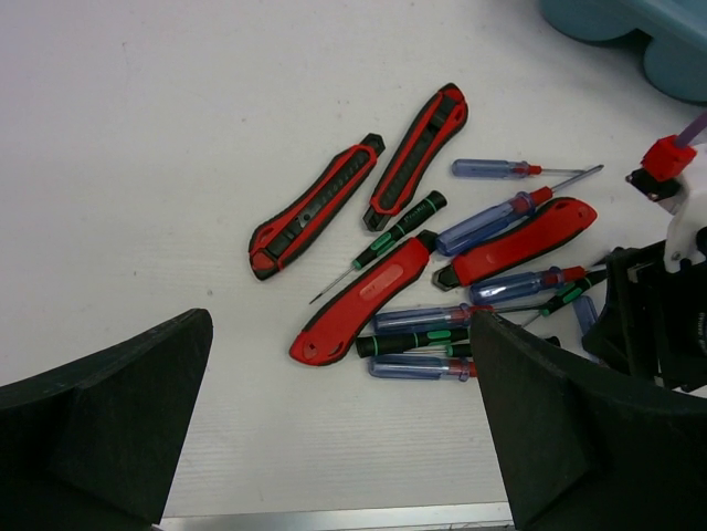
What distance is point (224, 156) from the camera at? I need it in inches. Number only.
14.4
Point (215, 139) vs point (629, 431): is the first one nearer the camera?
Nope.
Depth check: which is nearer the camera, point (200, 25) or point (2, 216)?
point (2, 216)
